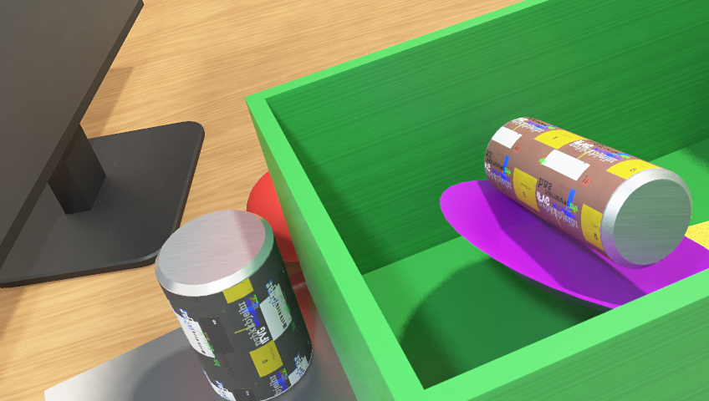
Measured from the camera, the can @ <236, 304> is 0.412 metres away.
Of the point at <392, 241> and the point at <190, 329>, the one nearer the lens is the point at <190, 329>.
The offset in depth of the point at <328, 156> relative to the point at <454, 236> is -0.078 metres.
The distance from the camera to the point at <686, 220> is 0.359 metres.
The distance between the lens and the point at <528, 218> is 0.466 metres.
